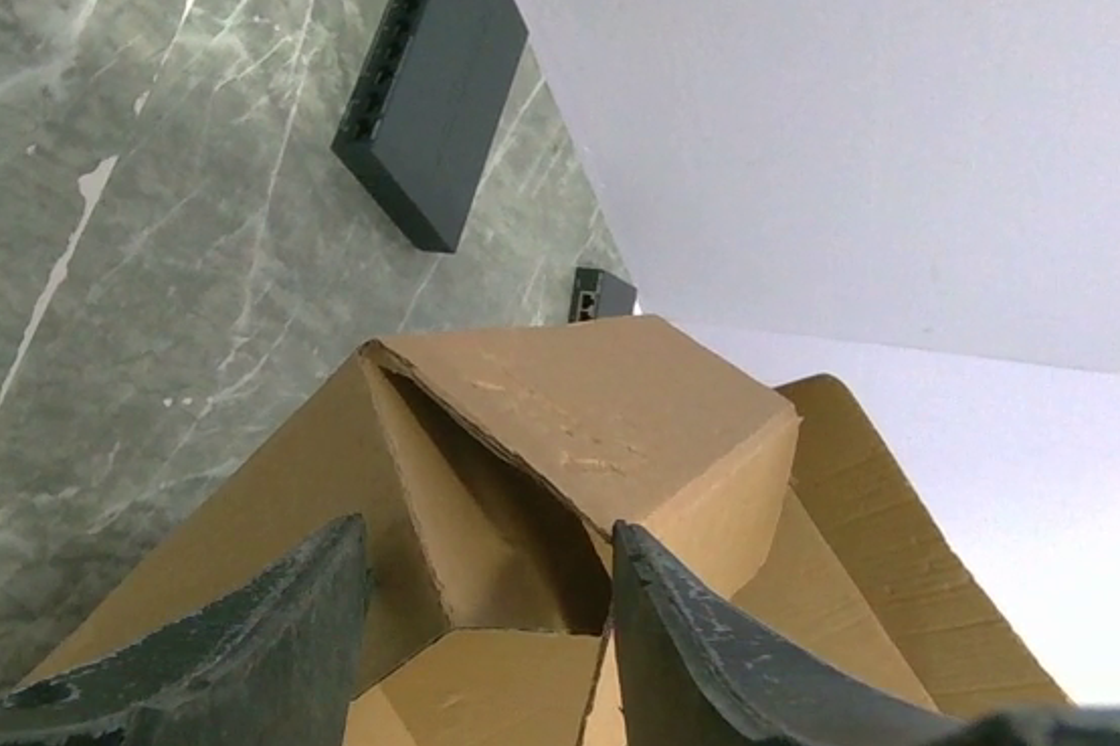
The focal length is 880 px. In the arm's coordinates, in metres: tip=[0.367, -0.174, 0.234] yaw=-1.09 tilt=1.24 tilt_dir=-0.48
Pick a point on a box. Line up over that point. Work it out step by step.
Box: pixel (498, 439)
Going straight down, the gripper lands at: (452, 529)
Error right in the picture ≈ 0.015 m
Error up in the picture ≈ 0.013 m
Picture right, in the arm's axes = (cos(yaw), sin(yaw)) = (cos(-1.09), sin(-1.09)) = (0.462, -0.887)
Picture up, in the arm's axes = (-sin(yaw), cos(yaw)) = (0.887, 0.462)
Move = error right × picture right + error up × picture up = 0.015 × (0.462, -0.887) + 0.013 × (0.887, 0.462) = (0.018, -0.007) m
Target = tip + move = (0.367, -0.174) + (0.018, -0.007) = (0.385, -0.181) m
Length of the move = √(0.018² + (-0.007)²) = 0.019 m
Lined up already (within 0.02 m)? 0.019 < 0.02, so yes
